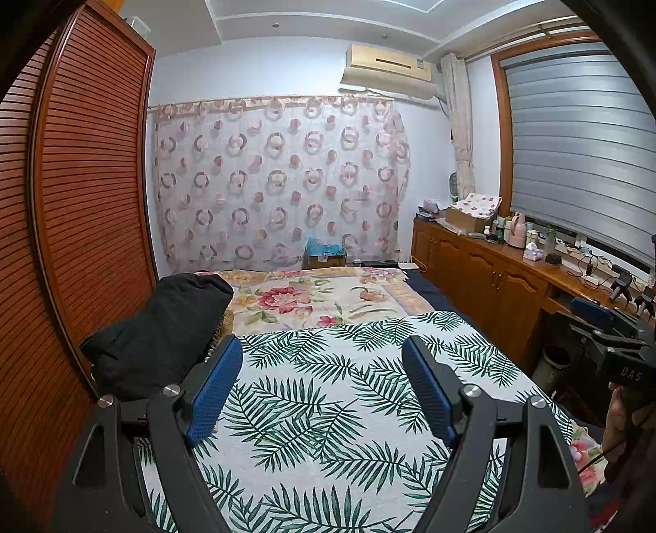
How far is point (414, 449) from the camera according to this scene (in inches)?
9.87

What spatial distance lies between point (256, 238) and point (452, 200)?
6.202 feet

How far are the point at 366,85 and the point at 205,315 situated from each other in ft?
7.439

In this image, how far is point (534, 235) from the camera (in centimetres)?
122.8

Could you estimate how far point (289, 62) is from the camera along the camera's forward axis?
1.596 meters

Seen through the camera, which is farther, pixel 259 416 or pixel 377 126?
pixel 377 126

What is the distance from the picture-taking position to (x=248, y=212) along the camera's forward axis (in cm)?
200.4

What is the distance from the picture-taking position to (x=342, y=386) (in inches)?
14.38

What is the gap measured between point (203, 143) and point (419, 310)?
1993 mm

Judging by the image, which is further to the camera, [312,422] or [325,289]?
[325,289]

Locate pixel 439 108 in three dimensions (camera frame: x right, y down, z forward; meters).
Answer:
(1.163, -1.665, 1.907)

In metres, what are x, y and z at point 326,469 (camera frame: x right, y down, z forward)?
(0.005, 0.224, 0.232)

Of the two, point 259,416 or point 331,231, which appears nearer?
point 259,416

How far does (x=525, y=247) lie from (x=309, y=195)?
173.6 centimetres

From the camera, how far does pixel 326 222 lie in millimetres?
2152

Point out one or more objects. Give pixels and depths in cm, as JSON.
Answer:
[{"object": "floral blanket", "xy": [312, 299], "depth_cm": 119.4}, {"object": "palm-leaf cloth", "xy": [353, 410], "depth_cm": 32.0}, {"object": "bed", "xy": [413, 306], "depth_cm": 114.0}]

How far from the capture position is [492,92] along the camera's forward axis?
1332mm

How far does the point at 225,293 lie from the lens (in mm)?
429
